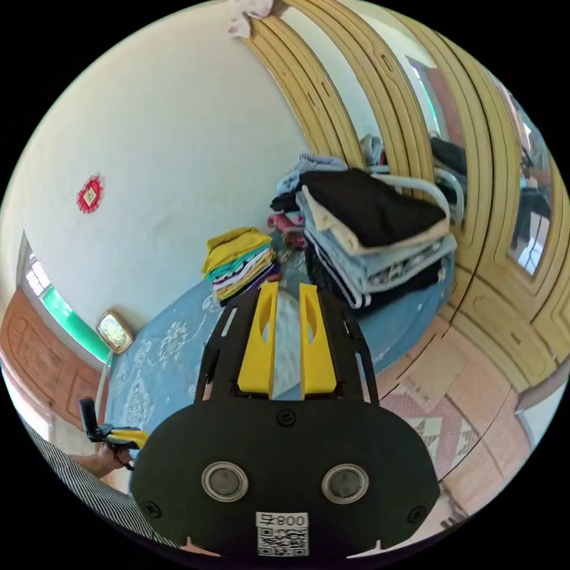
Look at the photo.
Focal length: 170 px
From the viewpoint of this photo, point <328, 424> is 0.042 meters away.
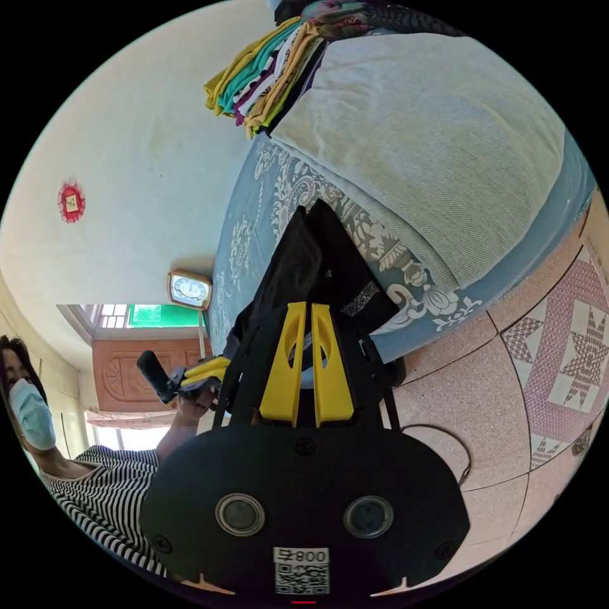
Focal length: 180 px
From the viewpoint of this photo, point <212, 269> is 1.141 meters away.
